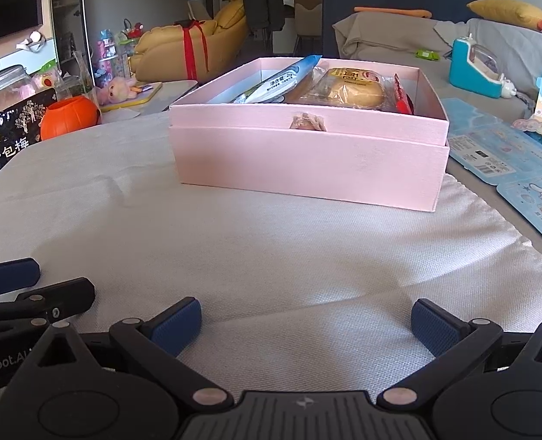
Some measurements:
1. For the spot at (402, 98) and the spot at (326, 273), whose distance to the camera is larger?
the spot at (402, 98)
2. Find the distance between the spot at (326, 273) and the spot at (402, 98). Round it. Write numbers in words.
fifteen centimetres
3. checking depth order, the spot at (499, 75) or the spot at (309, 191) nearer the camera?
the spot at (309, 191)
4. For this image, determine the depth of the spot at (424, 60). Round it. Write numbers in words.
one hundred seventeen centimetres
